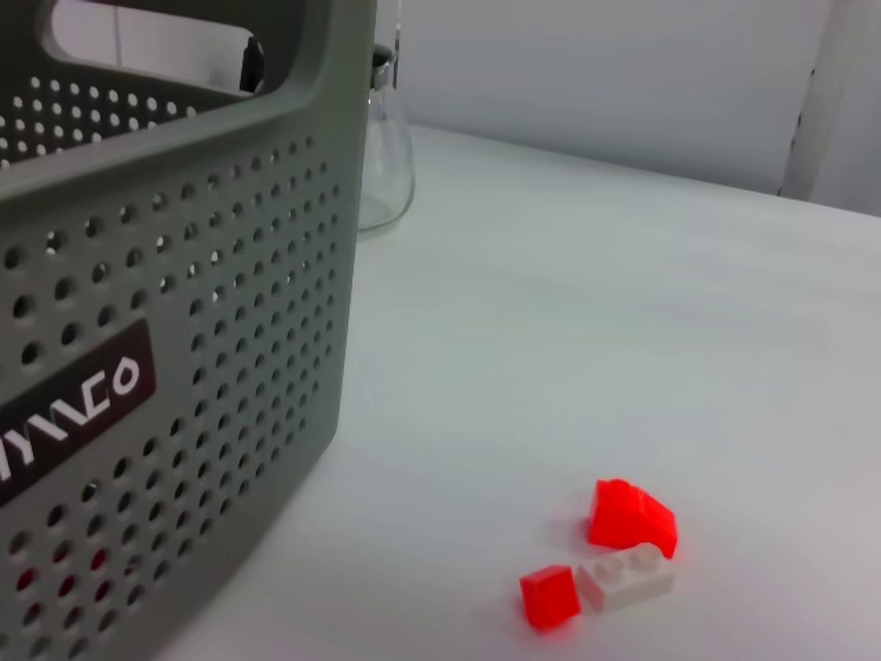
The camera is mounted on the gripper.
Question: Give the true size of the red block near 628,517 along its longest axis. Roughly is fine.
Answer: 3 cm

